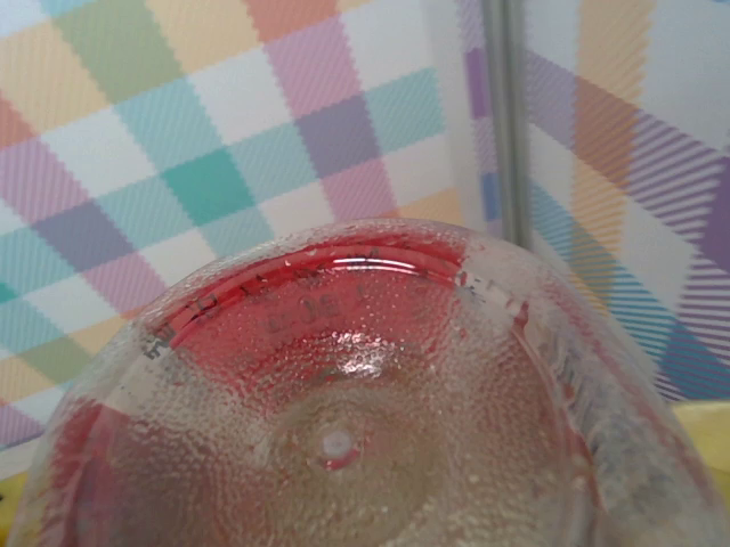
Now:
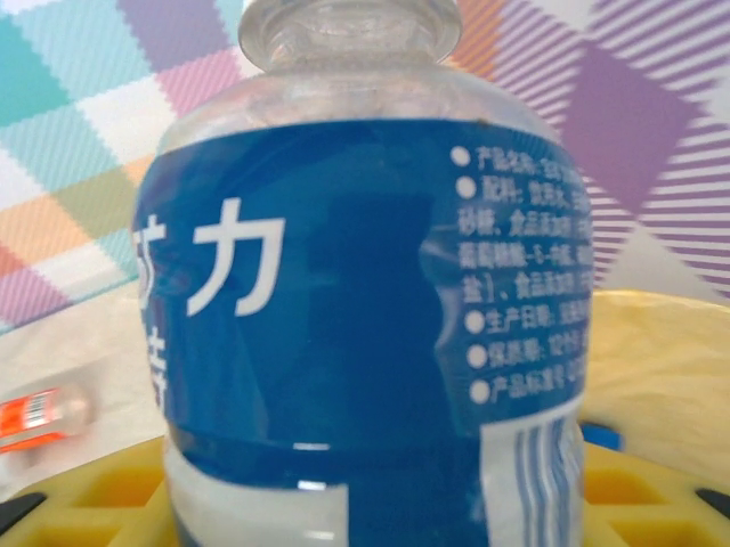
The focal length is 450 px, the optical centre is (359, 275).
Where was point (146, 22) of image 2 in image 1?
[317, 142]
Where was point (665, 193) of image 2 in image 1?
out of view
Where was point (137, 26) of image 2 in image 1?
[310, 146]
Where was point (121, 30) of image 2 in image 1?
[298, 149]
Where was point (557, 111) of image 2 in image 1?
[697, 216]
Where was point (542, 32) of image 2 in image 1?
[678, 147]
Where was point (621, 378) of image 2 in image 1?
out of view
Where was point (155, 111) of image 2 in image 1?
[316, 208]
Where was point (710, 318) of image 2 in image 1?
out of view
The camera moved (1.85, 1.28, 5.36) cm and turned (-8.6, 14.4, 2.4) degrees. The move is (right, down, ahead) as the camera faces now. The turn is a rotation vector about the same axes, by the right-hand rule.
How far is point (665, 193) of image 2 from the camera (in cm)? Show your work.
Match in image 1: out of view, so can't triangulate
Depth ~ 27.1 cm
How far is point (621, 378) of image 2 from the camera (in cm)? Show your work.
Match in image 1: out of view, so can't triangulate
Depth ~ 27.3 cm
